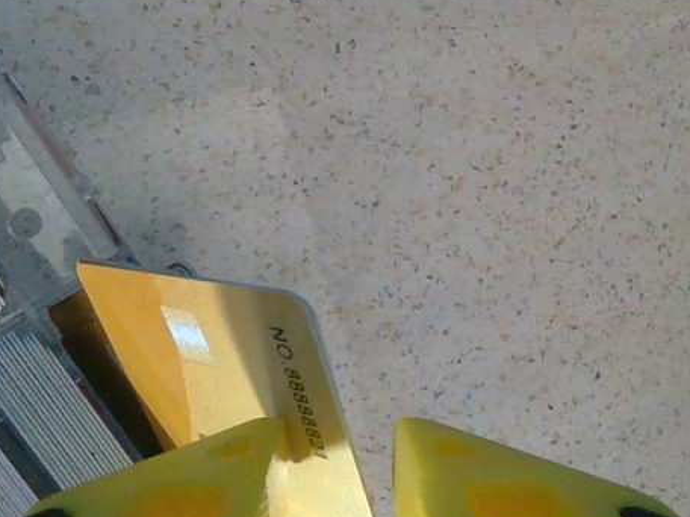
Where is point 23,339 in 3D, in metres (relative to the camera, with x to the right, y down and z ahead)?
(-0.061, 0.015, 0.112)

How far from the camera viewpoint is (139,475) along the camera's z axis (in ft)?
0.24

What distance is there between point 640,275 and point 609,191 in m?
0.04

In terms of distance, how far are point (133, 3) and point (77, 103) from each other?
0.139ft

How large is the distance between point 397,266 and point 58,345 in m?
0.15

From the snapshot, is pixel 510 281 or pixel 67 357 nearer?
pixel 67 357

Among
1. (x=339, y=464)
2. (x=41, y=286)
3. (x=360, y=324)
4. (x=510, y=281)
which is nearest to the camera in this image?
(x=339, y=464)

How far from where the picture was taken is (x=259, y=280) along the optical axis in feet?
0.74

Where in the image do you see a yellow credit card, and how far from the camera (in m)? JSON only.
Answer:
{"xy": [209, 357], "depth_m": 0.093}

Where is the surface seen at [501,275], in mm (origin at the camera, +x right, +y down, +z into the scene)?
(68, 7, 259)

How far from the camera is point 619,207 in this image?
11.02 inches

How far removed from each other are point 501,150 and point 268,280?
0.384ft

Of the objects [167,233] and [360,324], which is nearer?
[167,233]

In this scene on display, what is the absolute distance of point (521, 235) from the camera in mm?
262

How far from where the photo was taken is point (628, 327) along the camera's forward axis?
28.2cm

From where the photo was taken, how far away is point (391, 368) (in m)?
0.24

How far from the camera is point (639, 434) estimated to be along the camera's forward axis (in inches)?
11.21

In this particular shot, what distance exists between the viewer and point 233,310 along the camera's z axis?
0.08 meters
